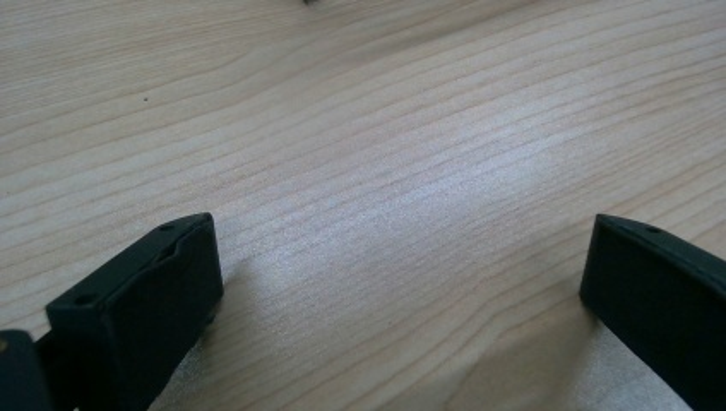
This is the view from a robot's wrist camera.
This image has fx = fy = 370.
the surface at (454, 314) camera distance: 3.8in
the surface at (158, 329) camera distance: 2.6in
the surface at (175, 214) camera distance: 4.3in
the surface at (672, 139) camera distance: 4.7in
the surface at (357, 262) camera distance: 4.0in
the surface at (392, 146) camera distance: 4.7in
